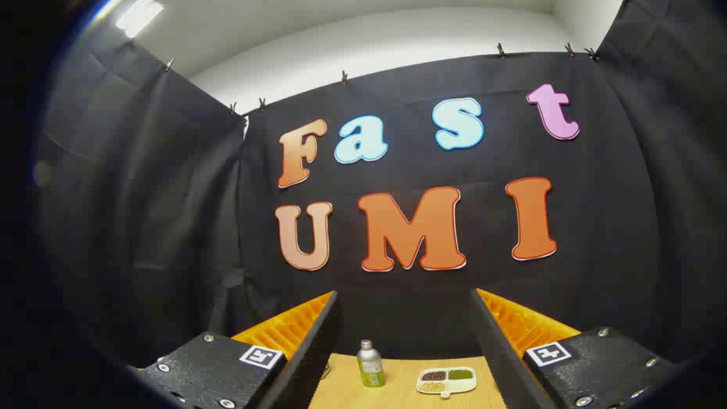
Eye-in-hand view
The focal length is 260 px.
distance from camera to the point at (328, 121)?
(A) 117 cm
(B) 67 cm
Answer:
(A) 117 cm
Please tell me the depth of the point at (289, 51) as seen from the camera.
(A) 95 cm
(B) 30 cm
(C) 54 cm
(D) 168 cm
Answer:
(D) 168 cm
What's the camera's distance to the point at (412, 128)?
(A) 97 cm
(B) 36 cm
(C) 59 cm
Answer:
(A) 97 cm
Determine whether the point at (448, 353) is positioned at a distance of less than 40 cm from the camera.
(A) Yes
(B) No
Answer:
(B) No
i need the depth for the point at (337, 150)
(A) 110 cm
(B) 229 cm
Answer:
(A) 110 cm
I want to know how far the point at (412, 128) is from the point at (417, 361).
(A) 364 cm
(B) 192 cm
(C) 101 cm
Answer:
(C) 101 cm
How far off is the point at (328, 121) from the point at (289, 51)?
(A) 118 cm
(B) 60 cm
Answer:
(A) 118 cm
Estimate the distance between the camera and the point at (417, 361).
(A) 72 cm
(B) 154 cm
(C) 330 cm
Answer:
(A) 72 cm
